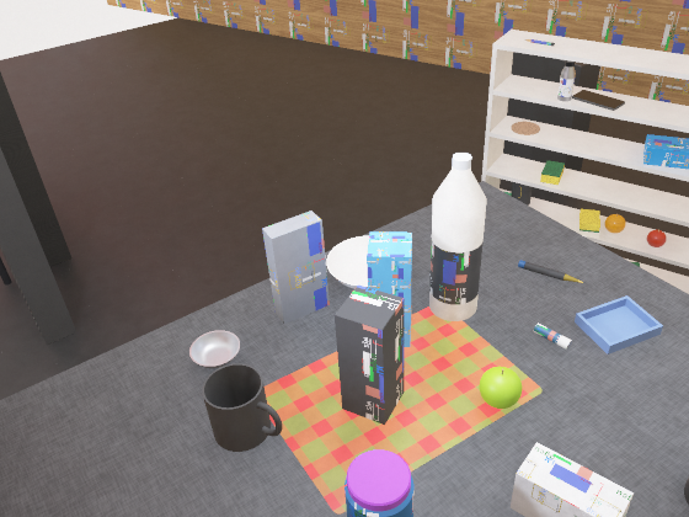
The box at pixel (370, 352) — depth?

36.6 in.

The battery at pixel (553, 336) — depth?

44.2 in.

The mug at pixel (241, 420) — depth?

37.3 in.

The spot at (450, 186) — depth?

41.3 in.

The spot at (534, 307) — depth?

47.6 in.

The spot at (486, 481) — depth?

36.4 in.

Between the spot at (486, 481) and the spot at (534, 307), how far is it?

15.4 in.

